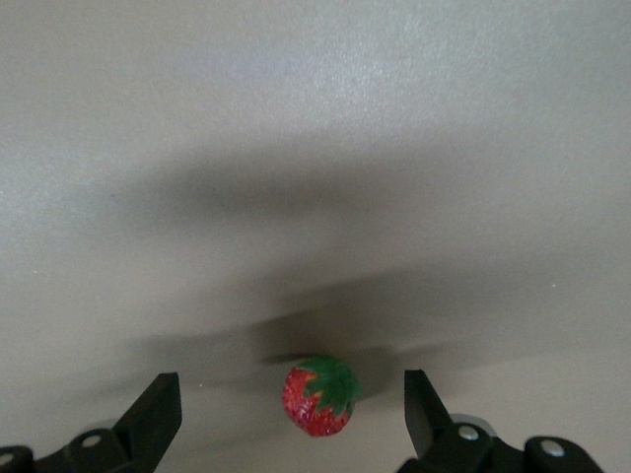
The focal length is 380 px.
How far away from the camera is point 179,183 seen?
0.498 feet

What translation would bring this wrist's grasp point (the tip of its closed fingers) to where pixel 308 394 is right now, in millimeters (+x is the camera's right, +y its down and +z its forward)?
(7, 5, -8)

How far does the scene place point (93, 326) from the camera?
0.171 m

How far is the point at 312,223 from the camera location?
0.153 metres

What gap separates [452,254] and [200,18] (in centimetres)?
13.0

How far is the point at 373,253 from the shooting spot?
0.155m

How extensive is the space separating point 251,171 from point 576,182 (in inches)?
4.89

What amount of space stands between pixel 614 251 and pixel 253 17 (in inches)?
6.47

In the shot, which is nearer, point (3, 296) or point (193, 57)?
point (193, 57)

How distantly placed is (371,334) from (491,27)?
126mm

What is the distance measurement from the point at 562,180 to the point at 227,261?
0.136 meters

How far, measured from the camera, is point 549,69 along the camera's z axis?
134 mm

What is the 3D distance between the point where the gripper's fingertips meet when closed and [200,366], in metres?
0.044

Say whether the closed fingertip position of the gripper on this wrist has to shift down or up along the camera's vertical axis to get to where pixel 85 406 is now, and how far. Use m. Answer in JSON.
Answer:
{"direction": "down", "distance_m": 0.022}

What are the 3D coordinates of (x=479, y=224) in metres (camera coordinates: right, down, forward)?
(0.064, -0.005, 0.150)

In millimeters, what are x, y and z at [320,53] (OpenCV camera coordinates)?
(1, -66, 136)

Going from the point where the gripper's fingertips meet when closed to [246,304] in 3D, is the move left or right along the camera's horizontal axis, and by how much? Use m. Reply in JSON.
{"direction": "left", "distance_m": 0.020}

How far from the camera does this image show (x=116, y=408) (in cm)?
18.3

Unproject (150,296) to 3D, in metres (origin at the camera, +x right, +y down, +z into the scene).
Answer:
(-0.073, 0.025, 0.166)

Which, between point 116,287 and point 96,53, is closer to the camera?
point 96,53

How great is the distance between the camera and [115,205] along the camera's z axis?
0.156m

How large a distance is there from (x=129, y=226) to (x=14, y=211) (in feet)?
0.164

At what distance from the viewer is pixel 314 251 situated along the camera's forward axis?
0.156 meters

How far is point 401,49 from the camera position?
0.135 m

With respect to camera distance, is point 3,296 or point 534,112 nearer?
point 534,112
